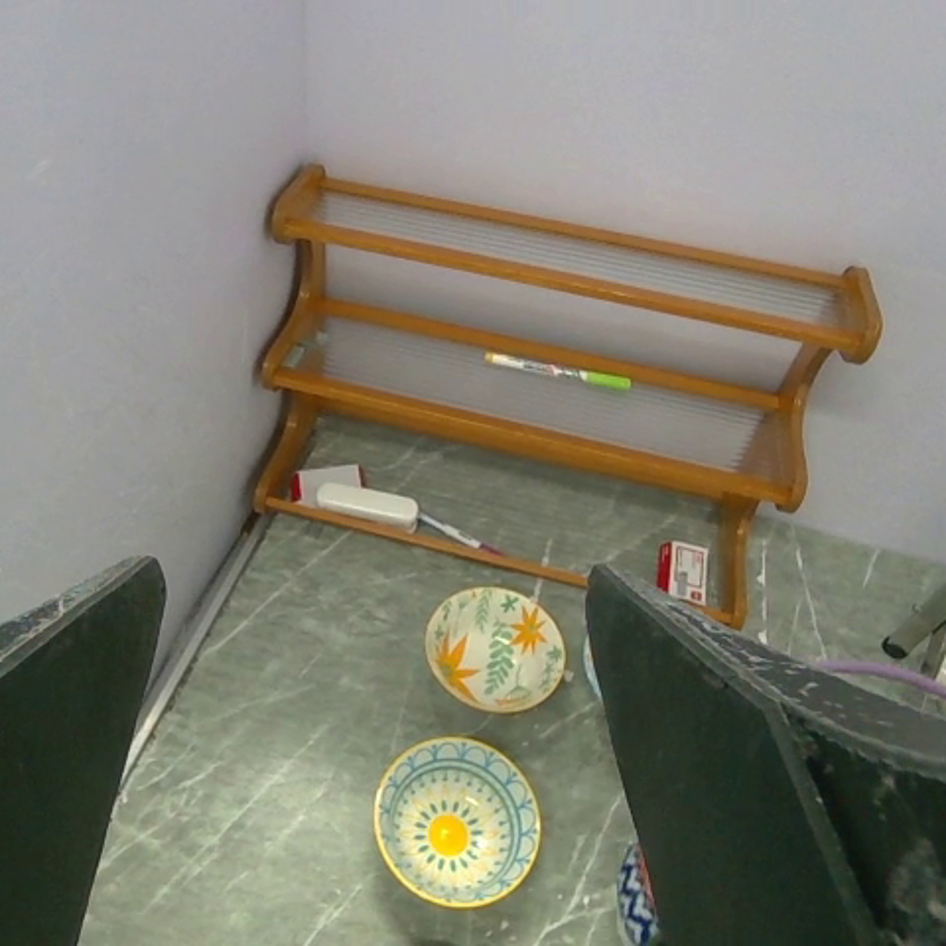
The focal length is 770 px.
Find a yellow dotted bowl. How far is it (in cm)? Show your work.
Position in the image: (456, 807)
Edge pixels: (375, 822), (539, 822)
Apparent span = 539 − 375 = 164 px
True span ≈ 12.3 cm
Depth = focal length × true span / apparent span = 770 × 12.3 / 164 = 57.8 cm
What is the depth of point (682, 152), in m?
0.625
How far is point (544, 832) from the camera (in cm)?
61.7
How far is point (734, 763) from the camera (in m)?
0.085
